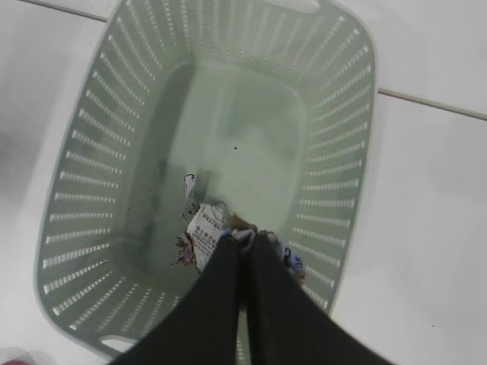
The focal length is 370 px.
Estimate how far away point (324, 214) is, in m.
0.240
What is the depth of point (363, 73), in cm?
22.5
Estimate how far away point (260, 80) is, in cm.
30.0
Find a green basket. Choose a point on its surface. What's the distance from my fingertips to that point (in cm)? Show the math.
Where the fingertips would meet: at (241, 246), depth ~ 12.1 cm
Green basket: at (100, 168), depth ~ 23.8 cm
Forward = object depth - fingertip depth = 23.8 - 12.1 = 11.7 cm
Right of the fingertips ~ -9.1 cm
Down from the fingertips ~ -2.5 cm
Total distance = sqrt(forward**2 + right**2 + down**2) = sqrt(11.7**2 + (-9.1)**2 + (-2.5)**2) = 15.0 cm
